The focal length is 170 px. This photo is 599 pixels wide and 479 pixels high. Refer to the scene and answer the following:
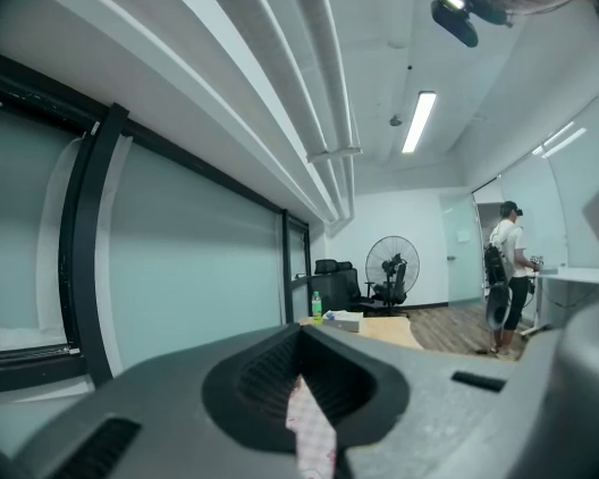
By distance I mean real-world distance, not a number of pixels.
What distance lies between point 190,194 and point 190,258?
1.155 ft

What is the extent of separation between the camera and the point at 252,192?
1336mm

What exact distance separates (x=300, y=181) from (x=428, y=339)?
2.51 m

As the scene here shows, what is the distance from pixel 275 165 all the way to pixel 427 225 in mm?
3275

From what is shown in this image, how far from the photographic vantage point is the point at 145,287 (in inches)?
22.77

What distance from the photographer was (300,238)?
99.53 inches

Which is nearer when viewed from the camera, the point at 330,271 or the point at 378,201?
the point at 330,271

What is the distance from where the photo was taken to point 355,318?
97.0 cm

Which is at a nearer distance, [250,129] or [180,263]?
[180,263]

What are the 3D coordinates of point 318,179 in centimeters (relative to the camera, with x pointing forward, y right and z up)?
(183.3, 20.6, 66.3)

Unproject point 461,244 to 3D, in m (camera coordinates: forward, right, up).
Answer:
(2.616, 3.182, -0.102)

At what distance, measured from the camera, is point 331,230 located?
140.78 inches

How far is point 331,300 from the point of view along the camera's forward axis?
1.83 meters

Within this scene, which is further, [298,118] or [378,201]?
[378,201]

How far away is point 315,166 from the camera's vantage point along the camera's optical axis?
138.9cm

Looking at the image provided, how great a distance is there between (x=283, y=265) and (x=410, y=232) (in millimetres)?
2702

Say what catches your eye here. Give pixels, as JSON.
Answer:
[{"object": "person", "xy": [506, 279]}, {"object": "tablecloth", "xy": [312, 439]}]

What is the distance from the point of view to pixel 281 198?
154.9 centimetres
